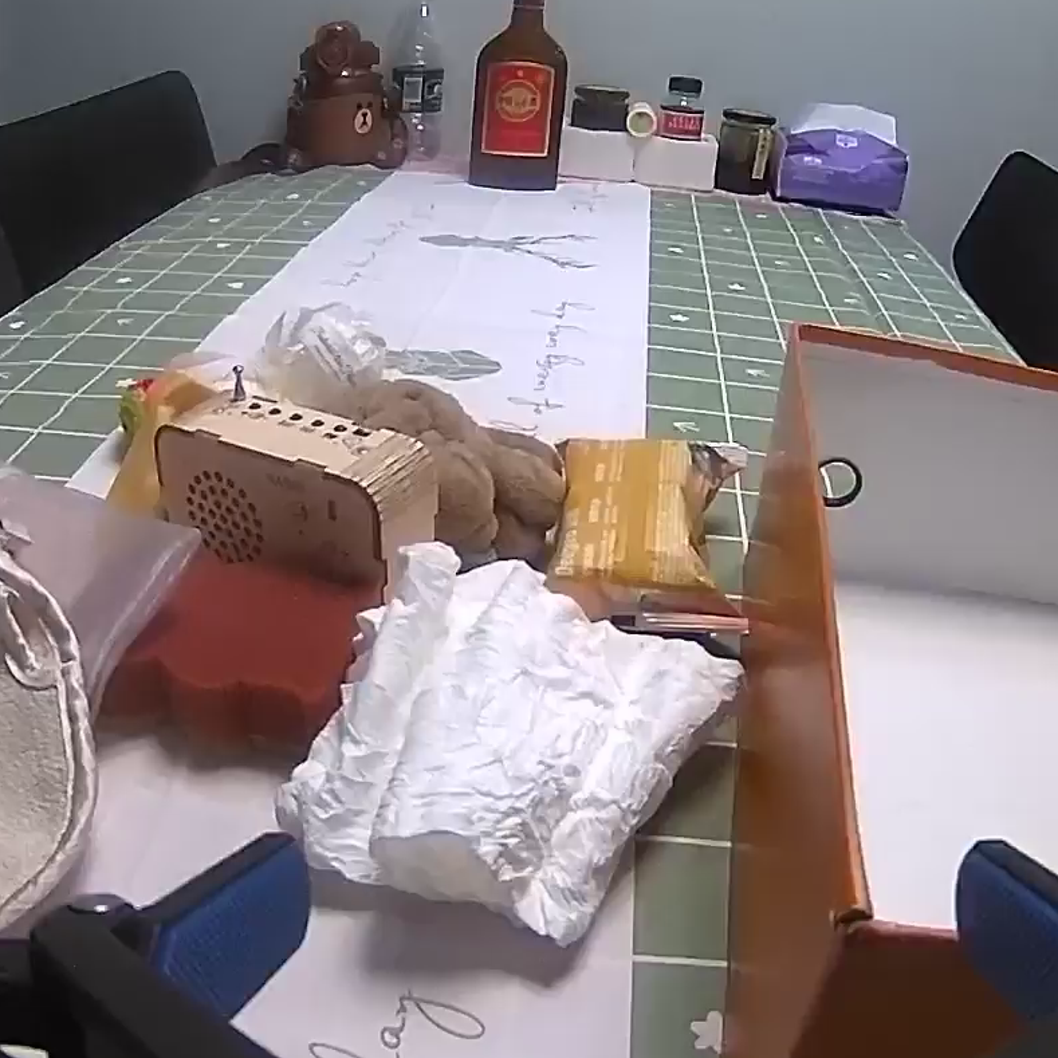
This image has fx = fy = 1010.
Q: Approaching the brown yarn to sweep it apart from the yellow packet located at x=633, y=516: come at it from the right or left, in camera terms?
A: Right.
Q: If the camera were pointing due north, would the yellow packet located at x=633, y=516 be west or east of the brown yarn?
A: East.
